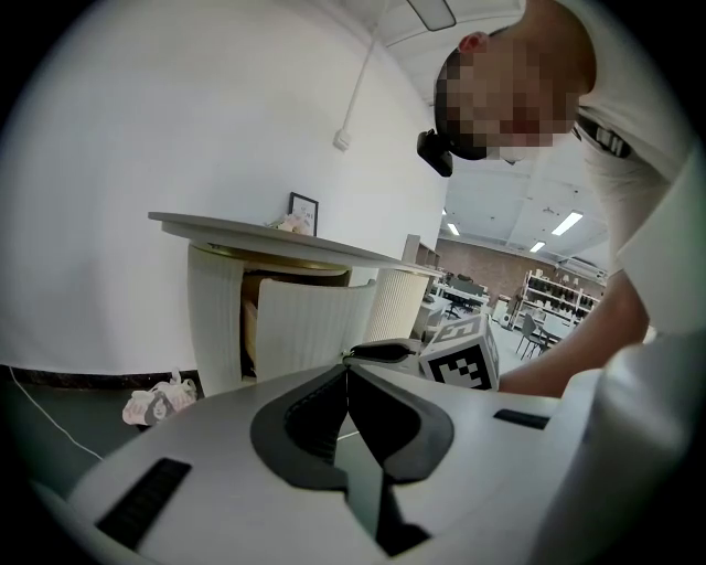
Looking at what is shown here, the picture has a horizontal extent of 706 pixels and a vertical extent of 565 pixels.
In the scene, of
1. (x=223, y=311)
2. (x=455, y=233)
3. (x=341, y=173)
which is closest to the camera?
(x=223, y=311)

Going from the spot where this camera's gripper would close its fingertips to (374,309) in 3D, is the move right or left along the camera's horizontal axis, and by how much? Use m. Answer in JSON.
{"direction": "right", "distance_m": 0.121}

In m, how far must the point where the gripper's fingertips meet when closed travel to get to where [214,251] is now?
0.25

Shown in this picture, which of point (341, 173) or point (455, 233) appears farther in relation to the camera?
point (455, 233)

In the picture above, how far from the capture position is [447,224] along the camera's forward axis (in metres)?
4.69

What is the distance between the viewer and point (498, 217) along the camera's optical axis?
3.31m

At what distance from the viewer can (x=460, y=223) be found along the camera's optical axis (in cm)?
469.1

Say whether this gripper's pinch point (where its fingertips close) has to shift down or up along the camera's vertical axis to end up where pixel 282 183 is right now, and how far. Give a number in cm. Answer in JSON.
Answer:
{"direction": "up", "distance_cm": 49.5}

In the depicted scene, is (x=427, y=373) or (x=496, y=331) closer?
(x=427, y=373)

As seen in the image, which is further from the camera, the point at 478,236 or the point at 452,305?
the point at 478,236

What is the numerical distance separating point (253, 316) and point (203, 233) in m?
0.15

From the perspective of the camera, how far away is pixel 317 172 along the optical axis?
0.73 meters

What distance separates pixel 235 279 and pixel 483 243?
7.09m

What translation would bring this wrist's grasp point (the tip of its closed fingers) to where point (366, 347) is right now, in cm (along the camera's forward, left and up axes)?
(14.8, -1.7, -4.9)

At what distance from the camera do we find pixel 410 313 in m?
0.89

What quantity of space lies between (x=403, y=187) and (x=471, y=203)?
3252mm

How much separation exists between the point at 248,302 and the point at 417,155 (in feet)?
6.02

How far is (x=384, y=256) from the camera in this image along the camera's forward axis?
27.0 centimetres

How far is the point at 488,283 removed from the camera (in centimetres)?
510.1

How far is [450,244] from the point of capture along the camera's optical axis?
19.183 ft

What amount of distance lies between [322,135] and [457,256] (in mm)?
6594

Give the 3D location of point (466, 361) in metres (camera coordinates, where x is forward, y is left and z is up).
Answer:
(0.130, -0.108, -0.073)

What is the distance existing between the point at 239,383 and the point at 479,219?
5619mm

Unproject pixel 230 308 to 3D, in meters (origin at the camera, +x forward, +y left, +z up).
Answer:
(0.231, 0.193, -0.040)

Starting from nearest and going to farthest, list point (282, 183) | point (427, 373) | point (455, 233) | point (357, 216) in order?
point (427, 373) < point (282, 183) < point (357, 216) < point (455, 233)

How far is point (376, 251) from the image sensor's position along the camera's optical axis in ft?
4.17

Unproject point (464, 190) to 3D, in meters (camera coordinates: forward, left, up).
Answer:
(2.801, -2.365, 1.939)
